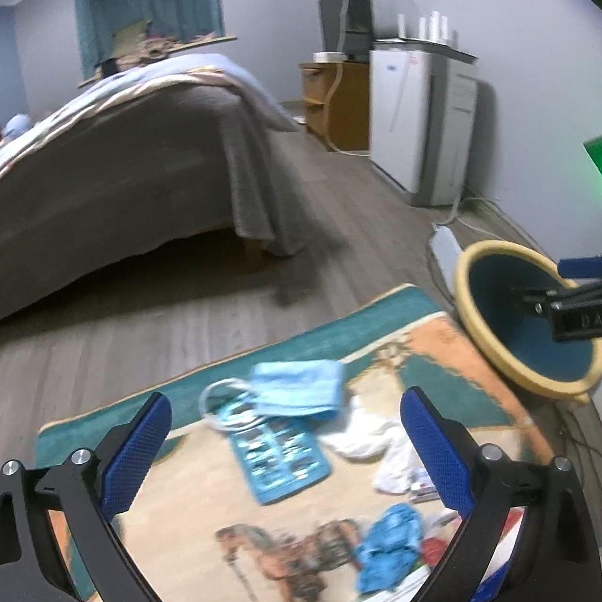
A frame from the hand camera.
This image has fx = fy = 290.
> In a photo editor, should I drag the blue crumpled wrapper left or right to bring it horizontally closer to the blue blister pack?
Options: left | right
left
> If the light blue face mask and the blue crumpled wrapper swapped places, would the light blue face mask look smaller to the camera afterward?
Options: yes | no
no
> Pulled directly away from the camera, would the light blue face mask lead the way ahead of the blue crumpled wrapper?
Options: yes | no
yes
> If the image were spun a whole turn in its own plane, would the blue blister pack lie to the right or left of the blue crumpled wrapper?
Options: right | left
left
